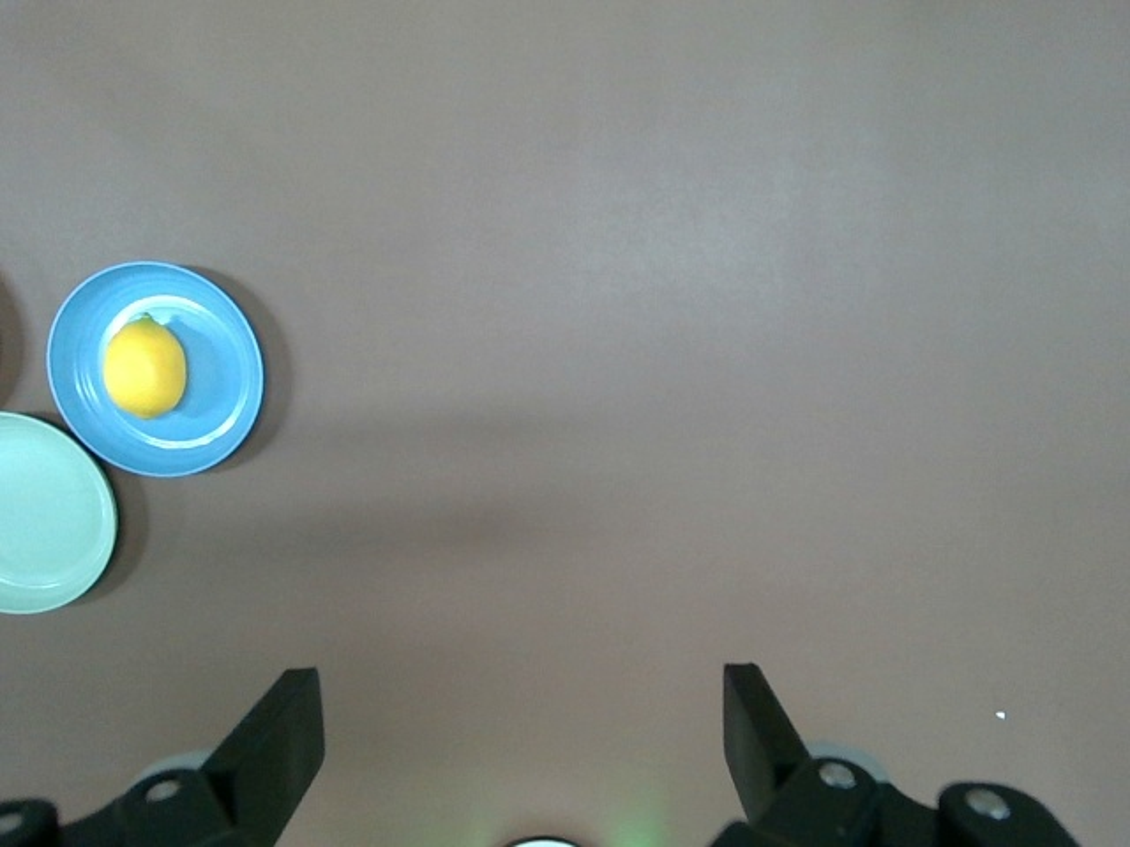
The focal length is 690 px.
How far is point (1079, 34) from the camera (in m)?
0.585
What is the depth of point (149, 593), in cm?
69.1
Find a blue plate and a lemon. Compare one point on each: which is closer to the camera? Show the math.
Blue plate: pixel (195, 436), depth ≈ 65.3 cm
Lemon: pixel (143, 369), depth ≈ 58.8 cm
Compare the depths: 58.8 < 65.3
Answer: lemon
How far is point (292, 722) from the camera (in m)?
0.132
